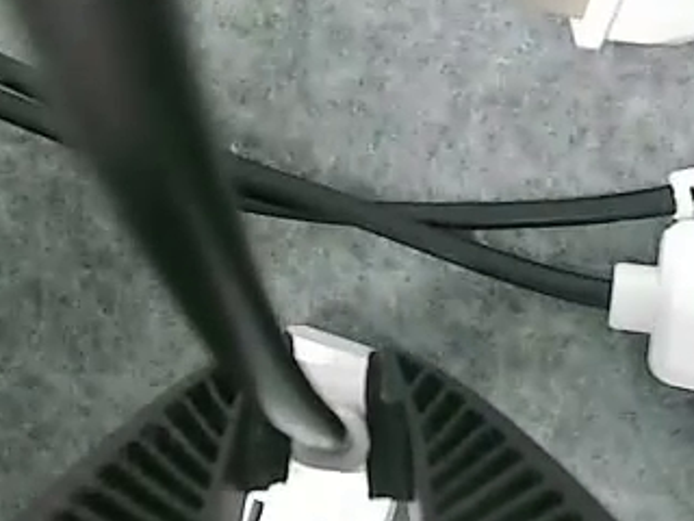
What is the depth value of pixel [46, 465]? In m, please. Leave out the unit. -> 0.197
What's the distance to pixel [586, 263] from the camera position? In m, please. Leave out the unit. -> 0.180
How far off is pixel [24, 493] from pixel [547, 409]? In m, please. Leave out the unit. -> 0.102
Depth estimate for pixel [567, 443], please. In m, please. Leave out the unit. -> 0.180
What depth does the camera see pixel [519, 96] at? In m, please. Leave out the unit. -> 0.185
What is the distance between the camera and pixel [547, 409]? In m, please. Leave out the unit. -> 0.181
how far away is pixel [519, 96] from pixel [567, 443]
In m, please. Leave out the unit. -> 0.065
